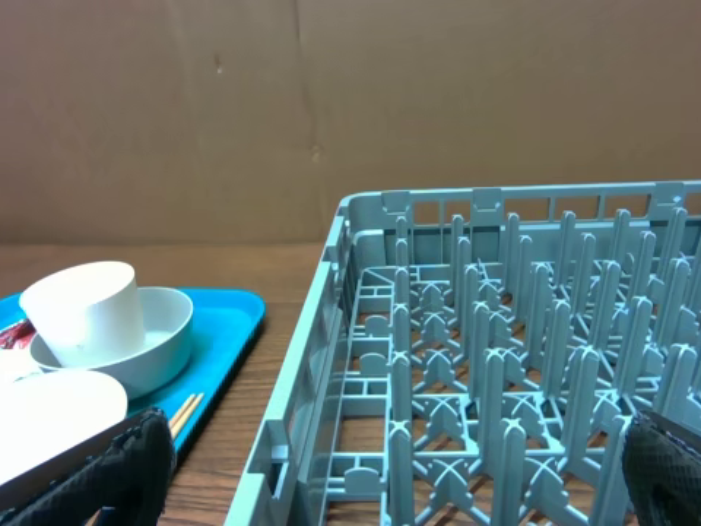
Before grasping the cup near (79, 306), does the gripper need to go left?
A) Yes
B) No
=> A
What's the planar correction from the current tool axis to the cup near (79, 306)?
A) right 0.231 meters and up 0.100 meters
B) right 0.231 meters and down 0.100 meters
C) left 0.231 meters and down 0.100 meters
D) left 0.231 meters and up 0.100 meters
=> C
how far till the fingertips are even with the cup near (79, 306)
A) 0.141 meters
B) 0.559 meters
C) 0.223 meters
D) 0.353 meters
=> C
